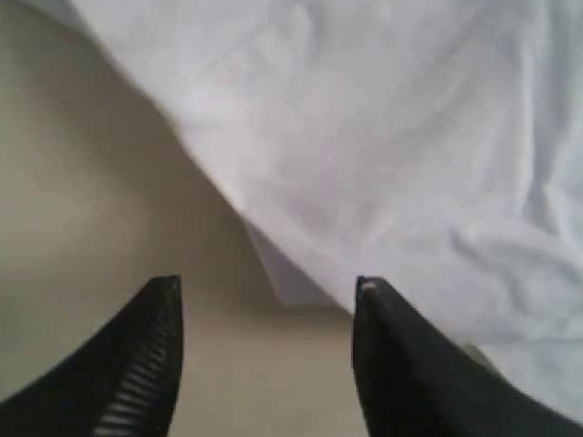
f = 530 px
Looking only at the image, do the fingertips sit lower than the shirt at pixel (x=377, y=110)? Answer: Yes.
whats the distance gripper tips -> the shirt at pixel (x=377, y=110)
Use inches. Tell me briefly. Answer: The shirt at pixel (x=377, y=110) is located 2.7 inches from the end effector's fingertips.
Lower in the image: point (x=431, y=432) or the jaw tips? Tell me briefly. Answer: Point (x=431, y=432) is lower in the image.
